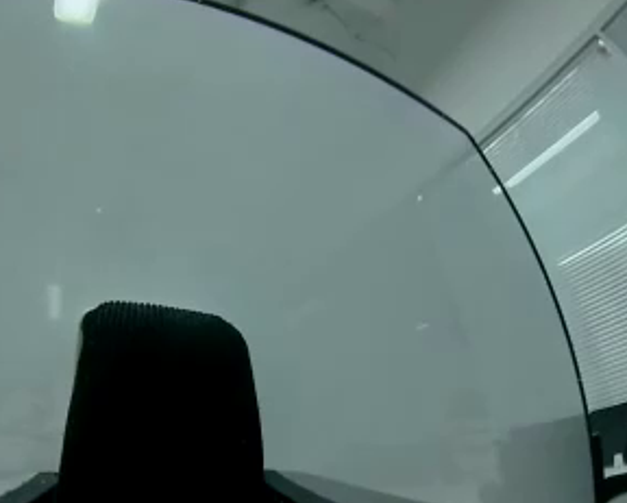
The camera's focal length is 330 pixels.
Checking the surface at (419, 183) against the surface at (177, 179), the farther from the camera turns out to be the surface at (419, 183).
The photo places the surface at (197, 155) at a depth of 17.1 cm.
The distance between the lens and the surface at (29, 142) is 11.2 cm.
The photo places the surface at (64, 53) at a depth of 15.9 cm.
The surface at (190, 101) is at a depth of 19.7 cm.
